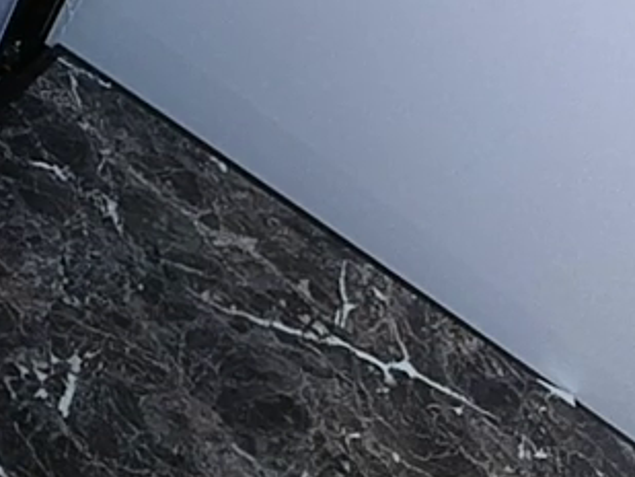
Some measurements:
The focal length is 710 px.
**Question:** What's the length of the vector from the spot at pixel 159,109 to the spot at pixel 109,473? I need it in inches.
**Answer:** 12.9

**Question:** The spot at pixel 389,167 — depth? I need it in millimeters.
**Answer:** 579

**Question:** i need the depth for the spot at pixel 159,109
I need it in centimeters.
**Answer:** 57.3

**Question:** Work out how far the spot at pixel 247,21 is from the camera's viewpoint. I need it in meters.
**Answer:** 0.518

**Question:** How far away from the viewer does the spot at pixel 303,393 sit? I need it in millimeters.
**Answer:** 461

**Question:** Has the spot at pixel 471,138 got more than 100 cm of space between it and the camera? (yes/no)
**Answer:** No.

